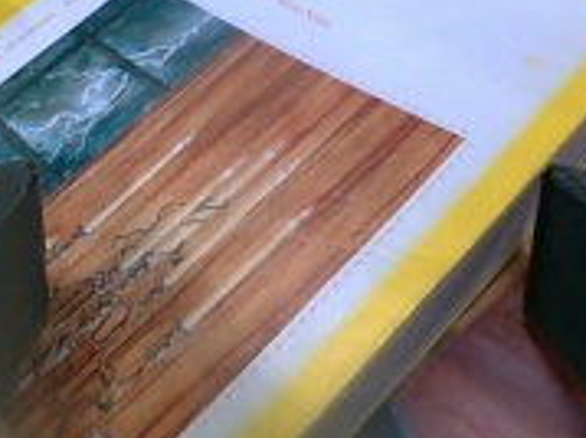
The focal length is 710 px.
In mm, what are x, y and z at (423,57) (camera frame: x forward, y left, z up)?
(114, -20, 26)

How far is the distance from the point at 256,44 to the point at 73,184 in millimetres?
40

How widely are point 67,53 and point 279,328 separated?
72 mm

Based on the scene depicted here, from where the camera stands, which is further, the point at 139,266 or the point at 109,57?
the point at 109,57

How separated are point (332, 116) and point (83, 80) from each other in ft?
0.16

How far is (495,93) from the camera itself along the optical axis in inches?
4.24

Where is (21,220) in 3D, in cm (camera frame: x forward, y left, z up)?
(8.0, 3.1, 0.0)

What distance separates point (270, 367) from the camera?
0.09 m

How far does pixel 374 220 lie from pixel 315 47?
0.04m

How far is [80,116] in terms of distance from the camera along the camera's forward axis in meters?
0.12

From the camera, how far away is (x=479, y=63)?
0.11 meters

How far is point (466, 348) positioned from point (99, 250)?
0.178 ft

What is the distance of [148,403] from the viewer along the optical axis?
0.09 metres

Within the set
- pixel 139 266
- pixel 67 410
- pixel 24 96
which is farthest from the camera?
pixel 24 96

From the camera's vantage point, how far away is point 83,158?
11.6 cm

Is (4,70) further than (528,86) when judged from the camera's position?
Yes

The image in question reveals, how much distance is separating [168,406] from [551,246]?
5.1cm

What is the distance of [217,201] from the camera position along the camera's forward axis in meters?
0.11

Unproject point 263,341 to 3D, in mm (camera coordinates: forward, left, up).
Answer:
(94, 4, -16)

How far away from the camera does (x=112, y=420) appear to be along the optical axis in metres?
0.09

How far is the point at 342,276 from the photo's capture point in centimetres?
9.7

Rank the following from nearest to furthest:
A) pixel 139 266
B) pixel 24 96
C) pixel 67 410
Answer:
pixel 67 410
pixel 139 266
pixel 24 96

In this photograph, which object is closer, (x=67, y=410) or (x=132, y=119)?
(x=67, y=410)
